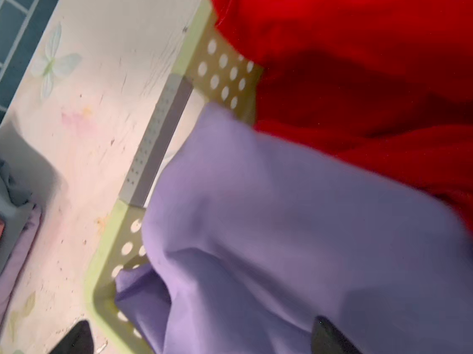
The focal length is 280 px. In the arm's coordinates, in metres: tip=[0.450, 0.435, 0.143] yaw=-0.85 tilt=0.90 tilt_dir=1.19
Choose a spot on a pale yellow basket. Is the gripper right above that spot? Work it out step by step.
Pale yellow basket: at (211, 69)
Spot straight below the gripper: (215, 324)
Offset right in the picture ≈ -0.014 m
Offset up in the picture ≈ 0.132 m
Picture right, in the arm's axes = (cos(yaw), sin(yaw)) = (cos(-0.85), sin(-0.85)) = (0.660, -0.751)
Picture up, in the arm's axes = (-sin(yaw), cos(yaw)) = (0.751, 0.660)
Move = offset right × picture right + offset up × picture up = -0.014 × (0.660, -0.751) + 0.132 × (0.751, 0.660) = (0.090, 0.098) m
Goal = tip + move = (0.450, 0.435) + (0.090, 0.098) = (0.540, 0.533) m
Distance to move = √(0.090² + 0.098²) = 0.133 m
Lined up (within 0.02 m)? 0.133 ≥ 0.02, so no
